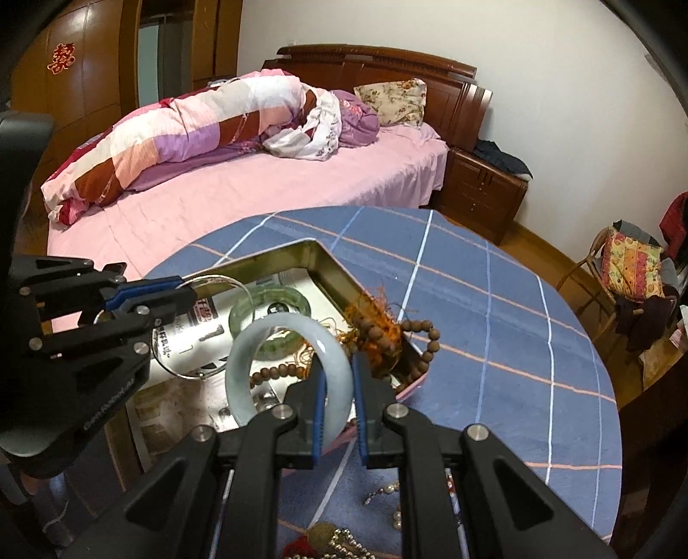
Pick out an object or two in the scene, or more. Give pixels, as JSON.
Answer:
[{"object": "pale jade bangle", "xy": [284, 339]}]

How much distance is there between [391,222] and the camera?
1.055ft

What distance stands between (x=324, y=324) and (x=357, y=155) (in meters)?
0.932

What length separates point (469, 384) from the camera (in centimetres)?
19.2

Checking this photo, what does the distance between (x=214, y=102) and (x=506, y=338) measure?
3.239 feet

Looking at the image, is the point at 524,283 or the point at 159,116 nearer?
the point at 524,283

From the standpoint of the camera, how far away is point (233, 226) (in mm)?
285

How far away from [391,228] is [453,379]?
7.63 inches

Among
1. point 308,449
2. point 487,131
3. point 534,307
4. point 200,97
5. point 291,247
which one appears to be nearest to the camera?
point 308,449

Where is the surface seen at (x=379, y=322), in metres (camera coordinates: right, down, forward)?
(0.027, 0.018, 0.165)

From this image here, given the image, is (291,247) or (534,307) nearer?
(291,247)

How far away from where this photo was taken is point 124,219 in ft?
1.731

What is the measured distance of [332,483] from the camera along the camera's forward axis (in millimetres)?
137

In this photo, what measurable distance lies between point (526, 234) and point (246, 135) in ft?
6.385

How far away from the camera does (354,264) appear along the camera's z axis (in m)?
0.270

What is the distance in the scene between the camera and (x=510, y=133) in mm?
1254

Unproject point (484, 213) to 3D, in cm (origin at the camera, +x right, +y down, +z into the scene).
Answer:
(91.9, -49.5, 139.3)

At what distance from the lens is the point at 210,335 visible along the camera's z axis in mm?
192
